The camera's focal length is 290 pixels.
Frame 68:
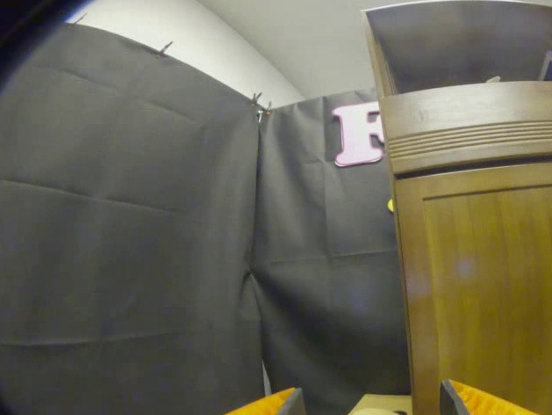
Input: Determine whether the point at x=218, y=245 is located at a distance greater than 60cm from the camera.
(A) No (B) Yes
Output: (B)
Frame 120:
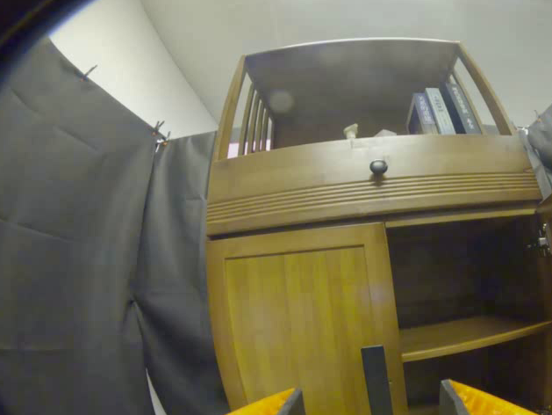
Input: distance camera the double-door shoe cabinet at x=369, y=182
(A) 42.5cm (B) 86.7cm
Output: (A)
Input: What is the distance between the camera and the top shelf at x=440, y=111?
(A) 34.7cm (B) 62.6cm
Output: (B)
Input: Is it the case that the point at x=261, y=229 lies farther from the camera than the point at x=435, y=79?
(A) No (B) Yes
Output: (A)
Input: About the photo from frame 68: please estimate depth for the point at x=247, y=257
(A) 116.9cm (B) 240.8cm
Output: (A)
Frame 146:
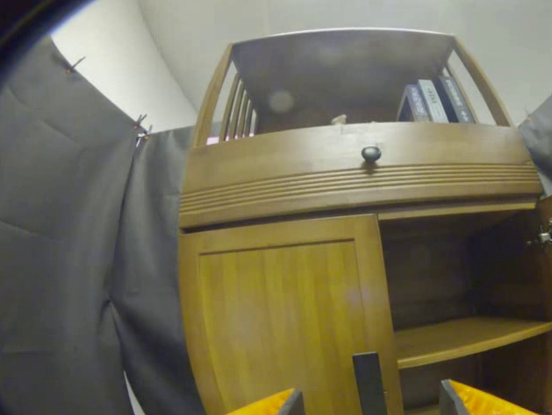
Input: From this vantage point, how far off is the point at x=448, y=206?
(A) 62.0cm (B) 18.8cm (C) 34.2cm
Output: (C)
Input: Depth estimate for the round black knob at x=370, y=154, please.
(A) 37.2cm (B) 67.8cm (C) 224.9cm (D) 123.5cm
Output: (A)
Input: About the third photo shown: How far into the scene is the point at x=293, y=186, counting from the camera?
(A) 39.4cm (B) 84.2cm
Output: (A)
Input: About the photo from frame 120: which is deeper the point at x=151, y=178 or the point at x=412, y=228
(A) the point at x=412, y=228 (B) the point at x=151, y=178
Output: (B)
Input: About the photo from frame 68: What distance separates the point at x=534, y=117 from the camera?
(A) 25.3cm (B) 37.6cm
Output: (A)
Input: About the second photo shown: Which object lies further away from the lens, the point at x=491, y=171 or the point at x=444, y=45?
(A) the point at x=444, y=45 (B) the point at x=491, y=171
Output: (A)
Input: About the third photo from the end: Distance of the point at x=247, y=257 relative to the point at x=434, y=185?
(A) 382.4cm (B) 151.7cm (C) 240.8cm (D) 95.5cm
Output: (D)
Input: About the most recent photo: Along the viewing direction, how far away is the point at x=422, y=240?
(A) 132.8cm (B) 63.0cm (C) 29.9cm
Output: (B)
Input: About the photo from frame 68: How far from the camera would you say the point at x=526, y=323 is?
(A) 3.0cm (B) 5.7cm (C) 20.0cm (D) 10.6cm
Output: (C)
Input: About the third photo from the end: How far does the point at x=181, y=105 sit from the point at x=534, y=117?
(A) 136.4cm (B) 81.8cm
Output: (A)
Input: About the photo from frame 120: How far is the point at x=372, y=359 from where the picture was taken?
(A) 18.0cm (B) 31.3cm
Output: (B)
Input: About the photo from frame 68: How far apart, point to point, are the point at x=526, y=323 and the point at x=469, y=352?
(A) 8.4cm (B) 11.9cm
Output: (A)
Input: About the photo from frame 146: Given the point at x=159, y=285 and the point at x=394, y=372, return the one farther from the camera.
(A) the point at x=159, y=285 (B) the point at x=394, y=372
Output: (A)
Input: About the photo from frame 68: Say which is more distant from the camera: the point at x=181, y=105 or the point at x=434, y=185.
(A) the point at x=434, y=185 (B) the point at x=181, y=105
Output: (B)
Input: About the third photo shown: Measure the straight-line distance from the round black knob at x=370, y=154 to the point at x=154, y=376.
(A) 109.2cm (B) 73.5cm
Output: (A)
